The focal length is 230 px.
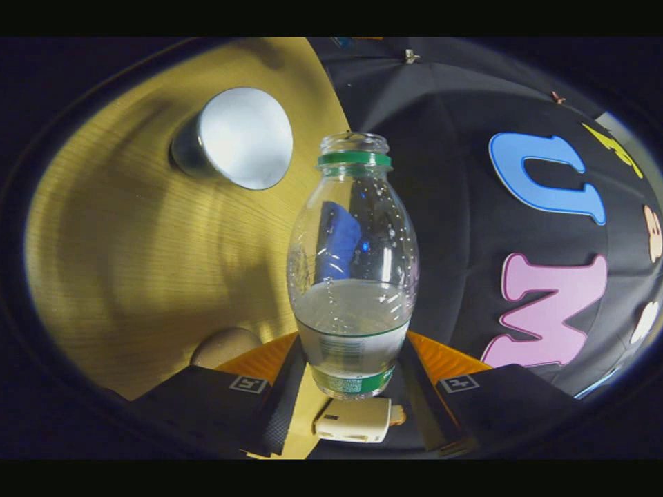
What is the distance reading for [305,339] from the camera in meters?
0.111

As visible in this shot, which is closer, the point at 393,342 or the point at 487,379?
the point at 487,379

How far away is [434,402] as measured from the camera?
0.204 feet

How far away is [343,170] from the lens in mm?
95

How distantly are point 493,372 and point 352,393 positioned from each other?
0.086 m

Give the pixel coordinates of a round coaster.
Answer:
(225, 347)

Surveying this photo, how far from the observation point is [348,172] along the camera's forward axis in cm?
9.5

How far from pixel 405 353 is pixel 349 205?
0.095 meters

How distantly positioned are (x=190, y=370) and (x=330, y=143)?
0.440 ft

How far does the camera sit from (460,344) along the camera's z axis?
0.443 meters

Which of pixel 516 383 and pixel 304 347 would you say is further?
pixel 304 347

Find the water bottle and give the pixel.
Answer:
[352,269]

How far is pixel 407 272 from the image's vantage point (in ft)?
0.318

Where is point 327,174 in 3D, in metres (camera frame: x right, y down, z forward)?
(-0.002, -0.039, 0.100)

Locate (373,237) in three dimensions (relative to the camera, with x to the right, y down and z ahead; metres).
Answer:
(0.017, -0.005, 0.091)

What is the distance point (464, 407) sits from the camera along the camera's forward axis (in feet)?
0.160

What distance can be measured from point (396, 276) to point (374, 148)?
0.067 meters

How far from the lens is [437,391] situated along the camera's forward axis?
0.066 m
